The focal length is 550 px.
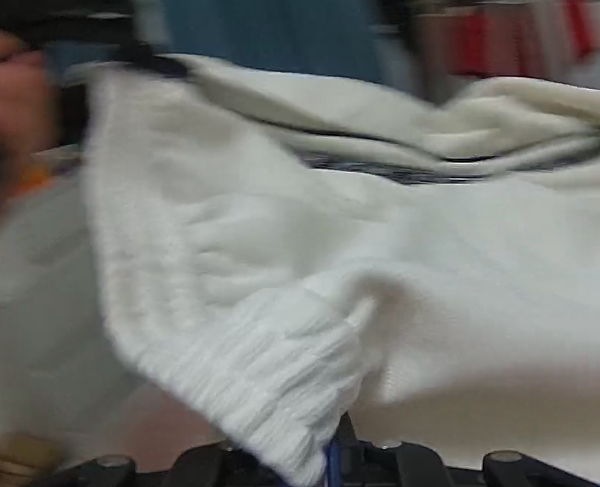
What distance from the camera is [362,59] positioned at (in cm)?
191.7

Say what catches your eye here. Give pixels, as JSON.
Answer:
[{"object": "white sweater", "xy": [478, 275]}]

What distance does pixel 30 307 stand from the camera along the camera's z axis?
1176 mm

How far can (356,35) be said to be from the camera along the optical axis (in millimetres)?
1888

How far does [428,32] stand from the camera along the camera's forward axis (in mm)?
1278

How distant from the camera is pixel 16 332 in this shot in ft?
3.726

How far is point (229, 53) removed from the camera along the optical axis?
2.139 m

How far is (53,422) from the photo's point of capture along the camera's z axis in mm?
1235
